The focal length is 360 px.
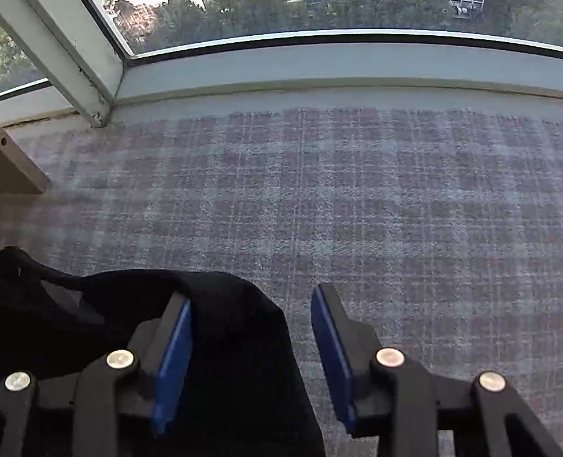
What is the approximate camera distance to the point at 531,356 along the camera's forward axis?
175 mm

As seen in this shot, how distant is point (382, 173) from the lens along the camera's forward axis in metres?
0.24

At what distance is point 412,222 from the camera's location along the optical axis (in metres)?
0.22

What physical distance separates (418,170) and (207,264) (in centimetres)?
15.8

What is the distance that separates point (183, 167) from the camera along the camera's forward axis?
0.878 ft

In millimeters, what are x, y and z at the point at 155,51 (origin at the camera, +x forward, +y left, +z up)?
(304, 123, 174)

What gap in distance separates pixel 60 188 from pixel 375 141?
277mm

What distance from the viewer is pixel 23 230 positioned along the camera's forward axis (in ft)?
0.91

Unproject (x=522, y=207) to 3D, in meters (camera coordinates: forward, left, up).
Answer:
(0.210, -0.171, 0.011)

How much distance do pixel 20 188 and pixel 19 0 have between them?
0.19m

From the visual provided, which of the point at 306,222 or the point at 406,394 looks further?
the point at 306,222

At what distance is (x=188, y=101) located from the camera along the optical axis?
0.961ft

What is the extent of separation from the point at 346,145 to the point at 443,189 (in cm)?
7.6

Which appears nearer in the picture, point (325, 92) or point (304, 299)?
point (304, 299)

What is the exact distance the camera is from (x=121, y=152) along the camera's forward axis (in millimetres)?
286

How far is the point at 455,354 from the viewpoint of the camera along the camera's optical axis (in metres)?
0.19

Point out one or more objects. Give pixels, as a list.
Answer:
- shirt (195, 392)

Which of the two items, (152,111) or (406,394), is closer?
(406,394)
